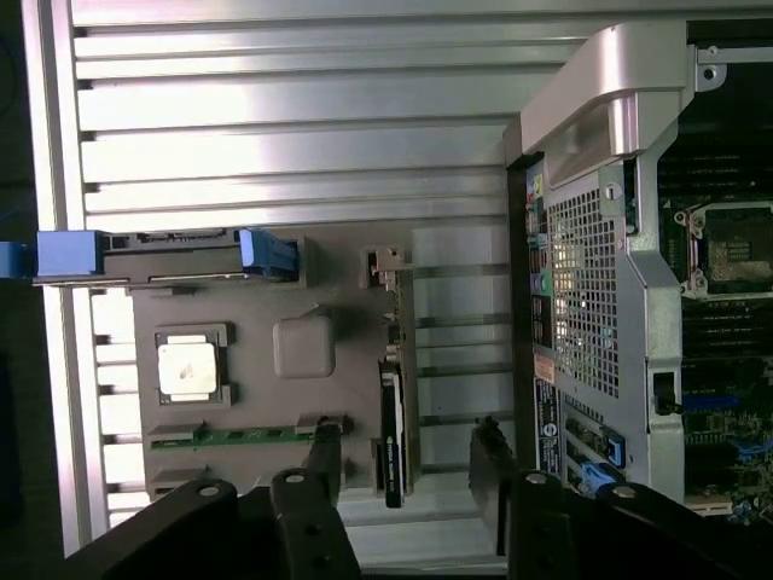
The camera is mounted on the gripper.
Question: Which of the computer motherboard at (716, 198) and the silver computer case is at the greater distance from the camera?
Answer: The computer motherboard.

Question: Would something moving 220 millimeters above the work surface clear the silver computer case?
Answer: Yep.

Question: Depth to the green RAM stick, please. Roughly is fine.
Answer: Around 356 millimeters.

